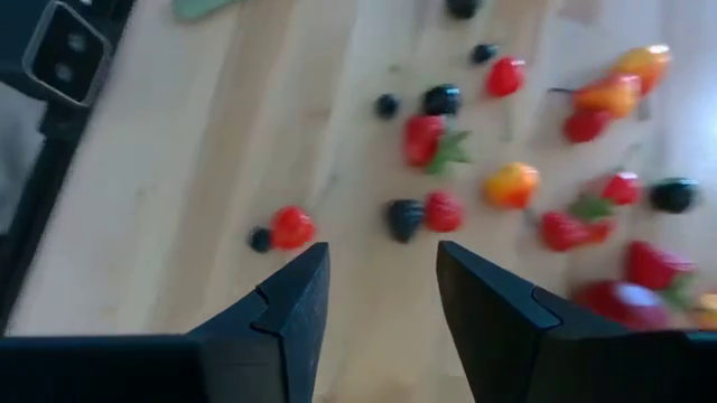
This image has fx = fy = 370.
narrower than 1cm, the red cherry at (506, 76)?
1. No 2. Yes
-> 1
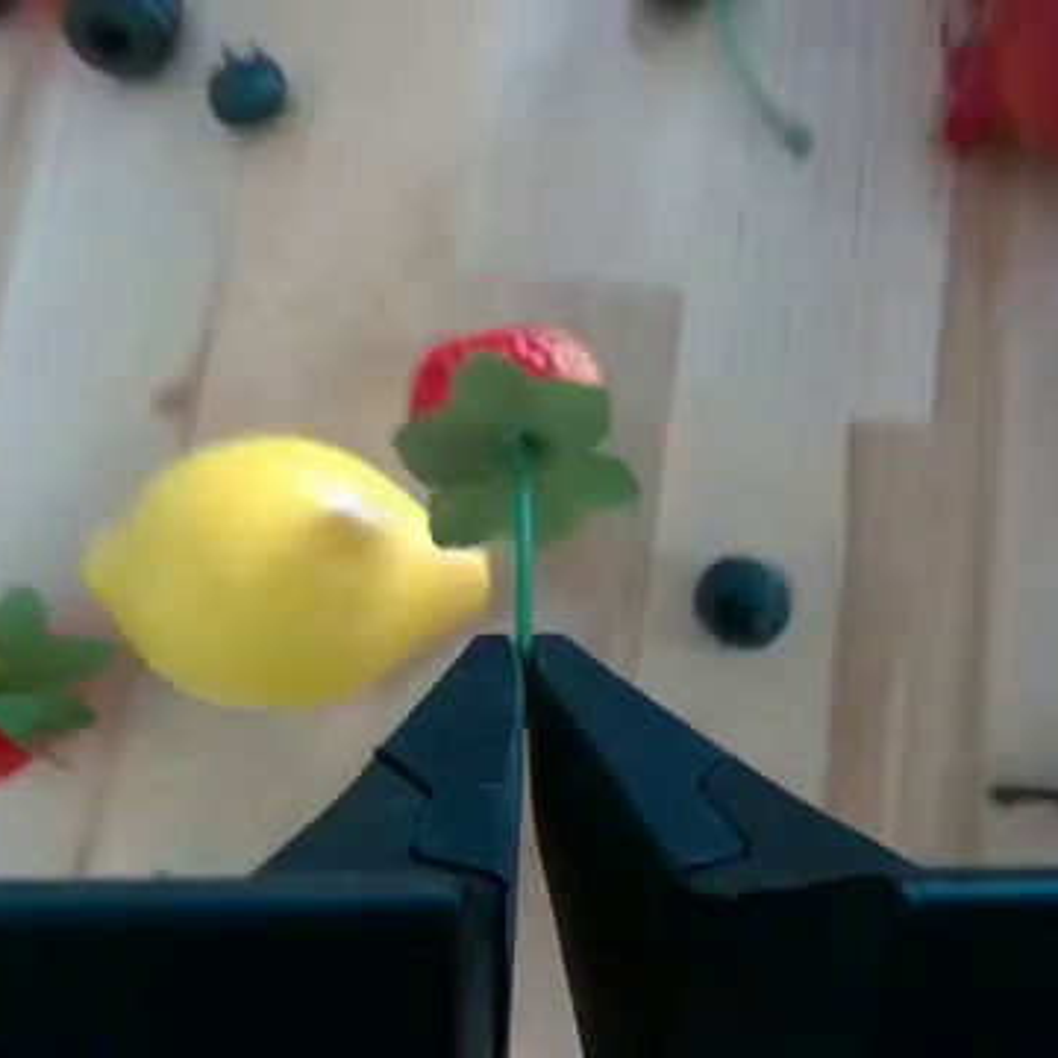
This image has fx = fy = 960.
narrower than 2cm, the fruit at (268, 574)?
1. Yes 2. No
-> 2
